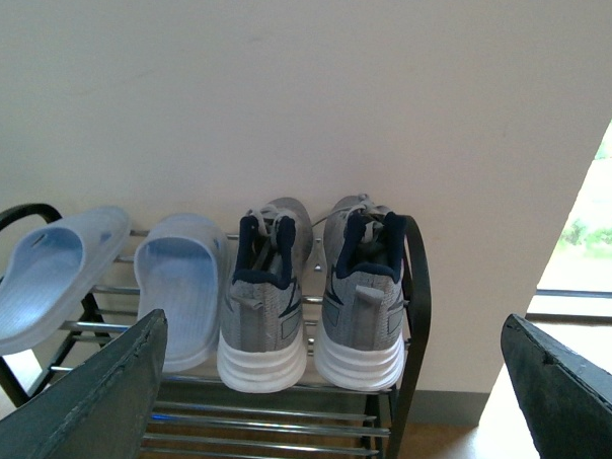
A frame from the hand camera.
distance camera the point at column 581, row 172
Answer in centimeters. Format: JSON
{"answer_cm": 52.6}

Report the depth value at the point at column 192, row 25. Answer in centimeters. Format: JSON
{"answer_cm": 45.6}

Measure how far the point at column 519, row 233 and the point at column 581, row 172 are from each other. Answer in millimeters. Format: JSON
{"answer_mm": 109}

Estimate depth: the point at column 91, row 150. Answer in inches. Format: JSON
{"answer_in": 21.5}

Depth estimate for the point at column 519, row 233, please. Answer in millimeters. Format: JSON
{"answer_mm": 578}

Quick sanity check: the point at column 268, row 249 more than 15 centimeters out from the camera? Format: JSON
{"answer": true}

